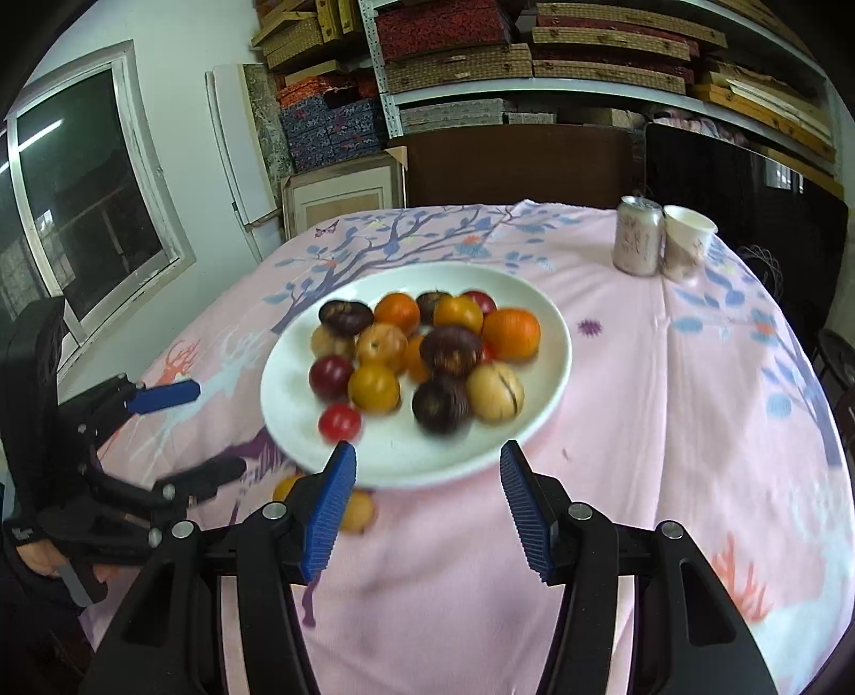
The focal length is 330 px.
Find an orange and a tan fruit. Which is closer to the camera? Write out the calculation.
Orange: pixel (512, 331), depth ~ 23.7 cm
Tan fruit: pixel (494, 389), depth ~ 20.8 cm
Depths: 20.8 < 23.7
Closer to the camera: tan fruit
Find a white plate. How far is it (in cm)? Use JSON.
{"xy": [396, 454], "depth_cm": 21.7}
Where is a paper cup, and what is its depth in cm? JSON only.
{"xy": [690, 232], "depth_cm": 26.3}
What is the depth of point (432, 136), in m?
0.998
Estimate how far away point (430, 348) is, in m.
0.215
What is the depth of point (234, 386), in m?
0.311
